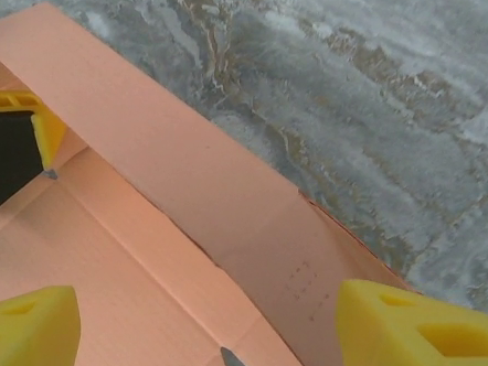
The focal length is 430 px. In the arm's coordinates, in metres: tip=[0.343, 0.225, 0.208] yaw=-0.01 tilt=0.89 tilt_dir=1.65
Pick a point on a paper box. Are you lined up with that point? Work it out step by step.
Paper box: at (265, 260)
Where the gripper would land, going straight down: (234, 325)
Gap right in the image ≈ 0.014 m
Gap up in the image ≈ 0.012 m
Image right, in the arm's axes = (cos(yaw), sin(yaw)) = (cos(-0.01), sin(-0.01)) = (1.000, -0.010)
Image up, in the arm's axes = (-sin(yaw), cos(yaw)) = (0.010, 1.000)
Move = gap right · image right + gap up · image up = 0.014 · (1.000, -0.010) + 0.012 · (0.010, 1.000) = (0.014, 0.012) m
New position = tip + move = (0.343, 0.225) + (0.014, 0.012) = (0.357, 0.237) m
Distance to move = √(0.014² + 0.012²) = 0.018 m
Lined up (within 0.02 m)? 0.018 < 0.02, so yes
